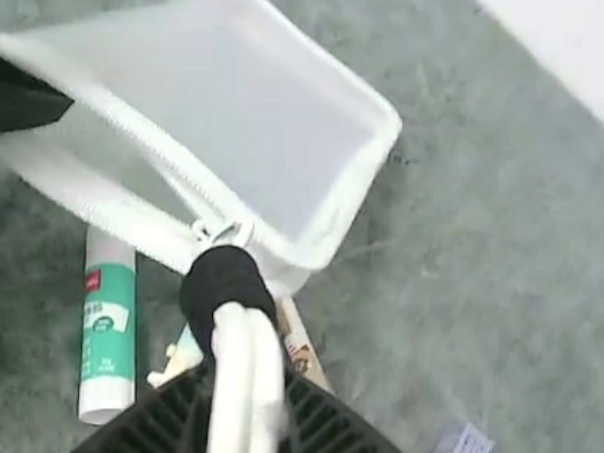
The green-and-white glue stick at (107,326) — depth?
The camera is 25.2 centimeters from the green-and-white glue stick at (107,326).
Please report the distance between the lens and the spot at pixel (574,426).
About 32.5 centimeters.
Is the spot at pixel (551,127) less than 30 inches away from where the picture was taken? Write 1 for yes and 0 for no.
1
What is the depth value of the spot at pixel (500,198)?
The depth is 40.6 centimeters.
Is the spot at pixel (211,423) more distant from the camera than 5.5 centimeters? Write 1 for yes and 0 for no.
1
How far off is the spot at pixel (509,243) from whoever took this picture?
I'd say 38.6 centimeters.
